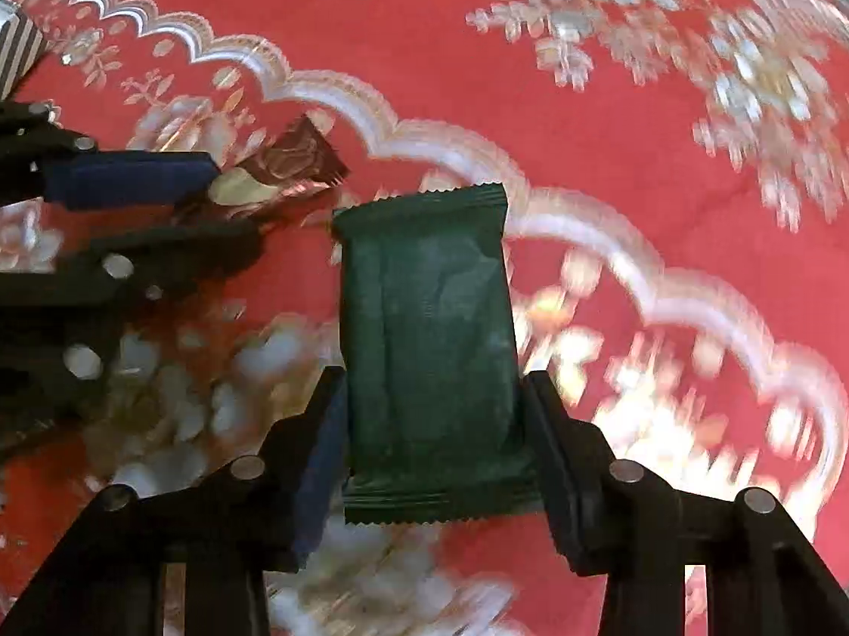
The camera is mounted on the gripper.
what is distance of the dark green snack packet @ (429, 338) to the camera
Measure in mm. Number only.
118
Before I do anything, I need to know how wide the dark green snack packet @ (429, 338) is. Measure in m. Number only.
0.045
